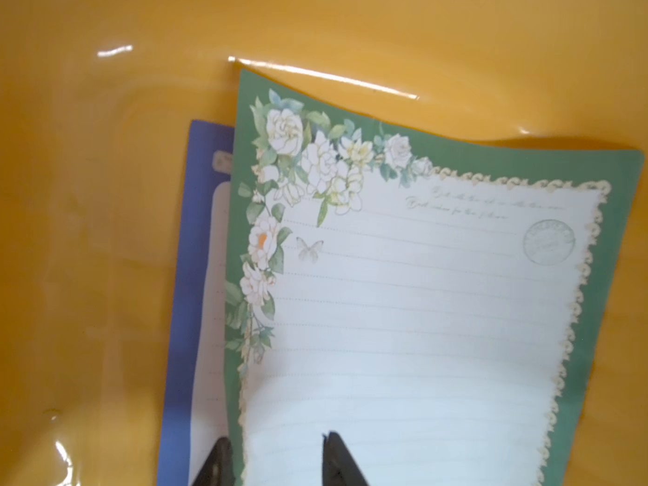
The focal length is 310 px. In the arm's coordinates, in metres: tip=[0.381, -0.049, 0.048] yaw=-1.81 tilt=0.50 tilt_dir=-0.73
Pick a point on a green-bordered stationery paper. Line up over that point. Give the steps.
Green-bordered stationery paper: pixel (421, 255)
Spot straight below the gripper: (268, 421)
Error right in the image ≈ 0.062 m
Error up in the image ≈ 0.055 m
Image right, in the arm's axes = (cos(yaw), sin(yaw)) = (cos(-1.81), sin(-1.81)) = (-0.237, -0.972)
Image up, in the arm's axes = (-sin(yaw), cos(yaw)) = (0.972, -0.237)
Move = error right × image right + error up × image up = 0.062 × (-0.237, -0.972) + 0.055 × (0.972, -0.237) = (0.039, -0.073) m
New position = tip + move = (0.381, -0.049) + (0.039, -0.073) = (0.420, -0.122) m
Length of the move = √(0.039² + (-0.073)²) = 0.083 m
Lined up before the move (within 0.02 m)? 0.083 ≥ 0.02, so no
